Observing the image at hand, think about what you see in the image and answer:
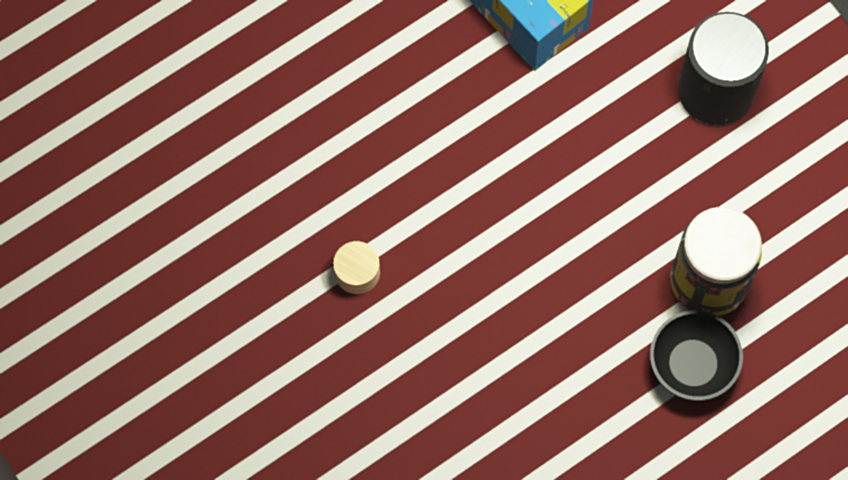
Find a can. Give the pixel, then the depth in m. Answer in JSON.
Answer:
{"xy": [722, 68], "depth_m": 2.123}

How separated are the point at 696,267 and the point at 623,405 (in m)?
0.161

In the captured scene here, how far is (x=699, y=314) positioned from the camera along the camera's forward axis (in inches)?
83.99

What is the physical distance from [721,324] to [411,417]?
11.72 inches

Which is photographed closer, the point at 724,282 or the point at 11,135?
the point at 724,282

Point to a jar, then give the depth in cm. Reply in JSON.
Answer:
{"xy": [716, 261], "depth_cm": 206.1}

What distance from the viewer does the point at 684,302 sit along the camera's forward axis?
215.2 centimetres

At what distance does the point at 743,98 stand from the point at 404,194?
1.086ft

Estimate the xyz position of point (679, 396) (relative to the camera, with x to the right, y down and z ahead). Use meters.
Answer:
(0.232, 0.142, 2.110)

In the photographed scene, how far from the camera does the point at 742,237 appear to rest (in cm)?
206.8

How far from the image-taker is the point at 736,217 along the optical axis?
2073 mm

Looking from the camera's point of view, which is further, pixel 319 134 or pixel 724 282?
pixel 319 134

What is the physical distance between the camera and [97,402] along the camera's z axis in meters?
2.144

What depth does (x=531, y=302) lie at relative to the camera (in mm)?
2170

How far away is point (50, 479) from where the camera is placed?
2122 millimetres

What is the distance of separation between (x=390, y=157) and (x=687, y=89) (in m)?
0.289

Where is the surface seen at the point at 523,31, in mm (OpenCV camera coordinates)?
(94, -197, 2187)

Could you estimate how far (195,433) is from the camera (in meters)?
2.134

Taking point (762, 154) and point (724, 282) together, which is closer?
point (724, 282)
